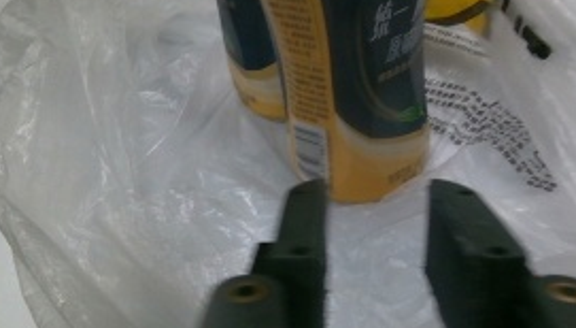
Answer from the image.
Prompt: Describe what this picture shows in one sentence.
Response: Dark blue and yellow drink containers stand on crinkled clear plastic, with the black fingers of a gripper in the foreground.

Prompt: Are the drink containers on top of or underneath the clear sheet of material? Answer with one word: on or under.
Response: on

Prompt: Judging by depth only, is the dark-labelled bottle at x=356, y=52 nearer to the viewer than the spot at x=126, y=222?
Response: Yes.

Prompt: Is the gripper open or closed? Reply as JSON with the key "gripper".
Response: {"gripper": "open"}

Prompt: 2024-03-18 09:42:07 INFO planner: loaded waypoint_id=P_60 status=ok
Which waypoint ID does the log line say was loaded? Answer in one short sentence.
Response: The loaded waypoint ID is P_60.

